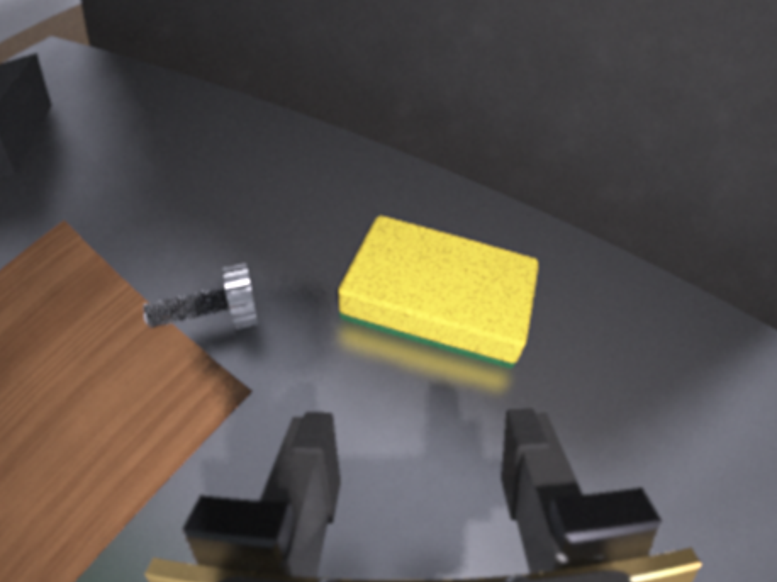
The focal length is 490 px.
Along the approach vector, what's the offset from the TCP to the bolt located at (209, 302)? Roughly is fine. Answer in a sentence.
To be level with the bolt located at (209, 302), the gripper must still advance 0.14 metres.
